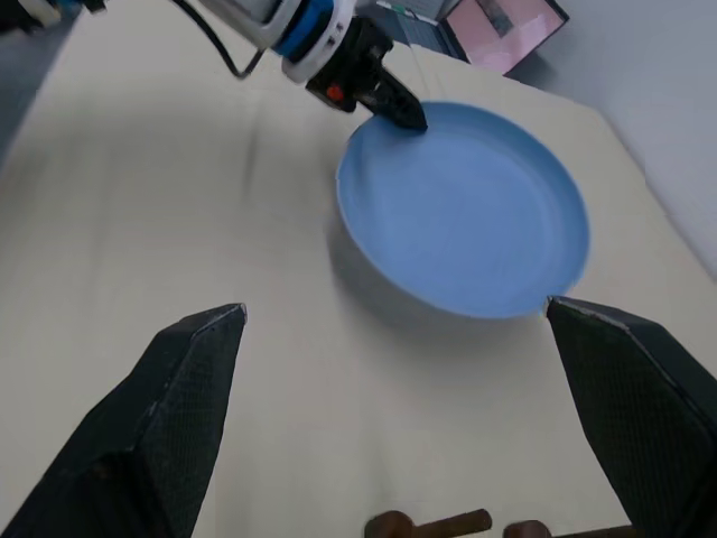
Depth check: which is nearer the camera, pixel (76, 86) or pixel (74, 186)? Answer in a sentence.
Between pixel (76, 86) and pixel (74, 186), the one more in the foreground is pixel (74, 186).
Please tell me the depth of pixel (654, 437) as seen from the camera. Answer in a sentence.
The distance from the camera to pixel (654, 437) comes out to 67 millimeters.
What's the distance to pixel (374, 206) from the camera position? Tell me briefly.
The camera sees pixel (374, 206) at a depth of 334 millimeters.
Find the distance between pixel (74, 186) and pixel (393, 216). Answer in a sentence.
A straight line from pixel (74, 186) to pixel (393, 216) would be 229 millimeters long.
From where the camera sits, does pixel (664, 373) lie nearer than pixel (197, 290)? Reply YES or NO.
YES
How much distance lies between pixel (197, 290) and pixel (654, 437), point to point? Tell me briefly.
Straight-line distance, pixel (197, 290) to pixel (654, 437): 273 millimeters.
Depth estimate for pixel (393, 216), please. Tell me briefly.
Pixel (393, 216) lies at roughly 336 millimeters from the camera.
